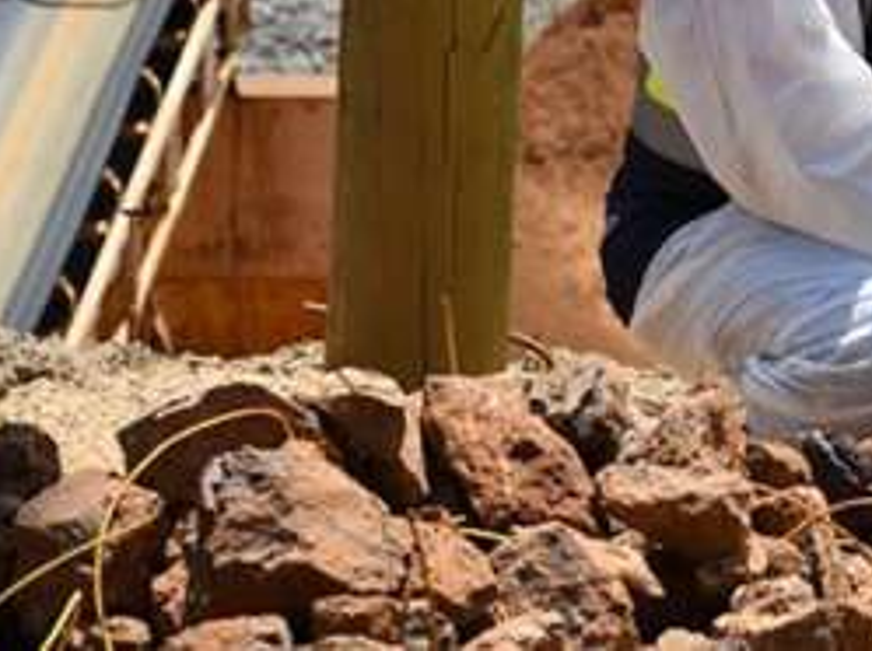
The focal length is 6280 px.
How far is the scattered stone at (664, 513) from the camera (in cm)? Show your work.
Opposite edges: (597, 500), (750, 516)
Physical size ≈ 16.5 cm
Size in pixels = √((750 - 597)² + (516 - 500)²) = 154 px
Distance = focal length · physical size / size in pixels = 6280 · 16.5 / 154 = 672.9 cm
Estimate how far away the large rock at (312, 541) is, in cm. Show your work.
Opposite edges: (193, 538), (410, 538)
Physical size ≈ 21.9 cm
Size in pixels = 410 - 193 = 217 px
Distance = focal length · physical size / size in pixels = 6280 · 21.9 / 217 = 633.8 cm
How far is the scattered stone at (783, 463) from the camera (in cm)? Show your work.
Opposite edges: (744, 458), (811, 471)
Physical size ≈ 7.8 cm
Size in pixels = √((811 - 744)² + (471 - 458)²) = 68 px
Distance = focal length · physical size / size in pixels = 6280 · 7.8 / 68 = 720.4 cm
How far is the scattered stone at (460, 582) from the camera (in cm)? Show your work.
Opposite edges: (445, 520), (465, 632)
Physical size ≈ 11.5 cm
Size in pixels = √((465 - 445)² + (632 - 520)²) = 114 px
Distance = focal length · physical size / size in pixels = 6280 · 11.5 / 114 = 633.5 cm
